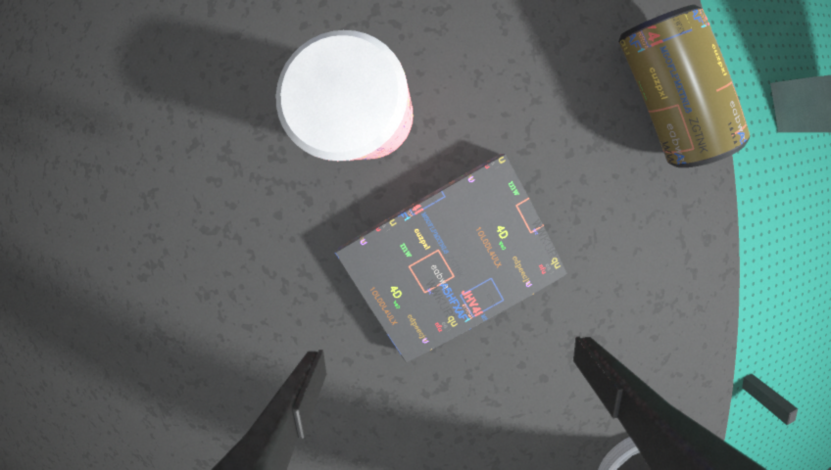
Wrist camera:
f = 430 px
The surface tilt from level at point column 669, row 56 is 41 deg.
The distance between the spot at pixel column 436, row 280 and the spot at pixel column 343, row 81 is 0.17 m.
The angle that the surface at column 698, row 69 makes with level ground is 15 deg.
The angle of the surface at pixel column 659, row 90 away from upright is 20 deg.
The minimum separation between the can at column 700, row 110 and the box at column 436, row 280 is 0.11 m.
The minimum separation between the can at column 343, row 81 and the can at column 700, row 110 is 0.16 m.
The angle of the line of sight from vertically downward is 11 deg.
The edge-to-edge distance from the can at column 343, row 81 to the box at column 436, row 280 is 0.04 m.
